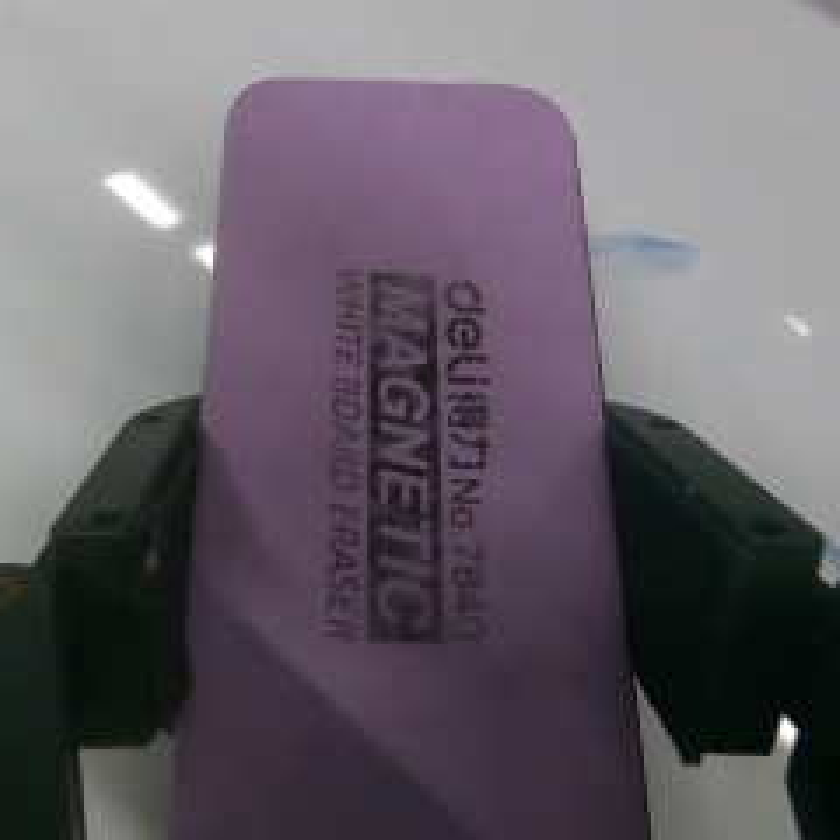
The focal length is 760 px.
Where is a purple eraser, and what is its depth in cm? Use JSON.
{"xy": [411, 708], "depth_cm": 7.4}
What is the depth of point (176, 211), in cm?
13.6
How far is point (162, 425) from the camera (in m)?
0.08
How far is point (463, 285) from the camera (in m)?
0.09
